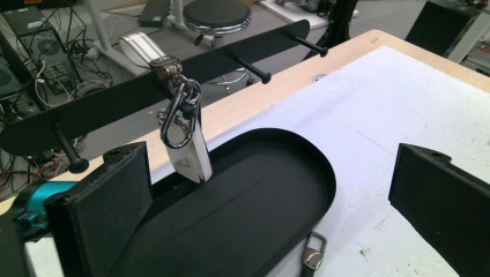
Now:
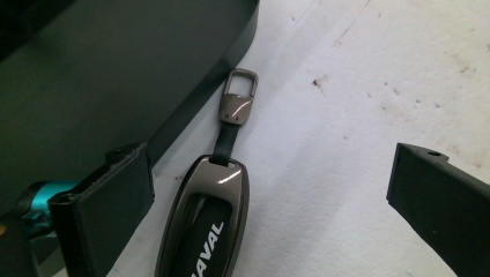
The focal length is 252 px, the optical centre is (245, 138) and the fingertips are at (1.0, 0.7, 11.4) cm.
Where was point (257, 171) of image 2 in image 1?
out of view
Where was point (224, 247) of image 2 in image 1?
out of view
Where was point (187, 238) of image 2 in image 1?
out of view
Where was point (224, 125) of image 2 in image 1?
[305, 267]
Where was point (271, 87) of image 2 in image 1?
[333, 248]
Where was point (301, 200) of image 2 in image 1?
out of view
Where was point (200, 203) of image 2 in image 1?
out of view
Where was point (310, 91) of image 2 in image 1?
[358, 257]
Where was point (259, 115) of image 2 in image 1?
[325, 266]
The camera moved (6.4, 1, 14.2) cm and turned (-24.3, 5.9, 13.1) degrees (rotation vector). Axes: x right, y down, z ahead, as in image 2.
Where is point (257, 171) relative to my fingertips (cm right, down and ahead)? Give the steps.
In image 1: out of view, so can't triangulate
Depth by eye: about 15.9 cm
Right of the camera = (x - centre x) * depth / focal length = (257 - 245) * 15.9 / 252 = 0.8 cm
Down from the camera = (y - centre y) * depth / focal length = (171 - 138) * 15.9 / 252 = 2.1 cm
From the fingertips = (right, down, depth) - fingertips = (0.8, 2.1, 15.9) - (1.0, 0.7, 11.4) = (-0.2, 1.4, 4.5) cm
Between the fingers? no
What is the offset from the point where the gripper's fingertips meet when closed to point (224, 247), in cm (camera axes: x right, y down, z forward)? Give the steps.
In image 1: out of view, so can't triangulate
Depth by eye: about 13.3 cm
Right of the camera = (x - centre x) * depth / focal length = (224 - 245) * 13.3 / 252 = -1.1 cm
Down from the camera = (y - centre y) * depth / focal length = (247 - 138) * 13.3 / 252 = 5.8 cm
From the fingertips = (right, down, depth) - fingertips = (-1.1, 5.8, 13.3) - (1.0, 0.7, 11.4) = (-2.1, 5.1, 1.9) cm
Between the fingers? no
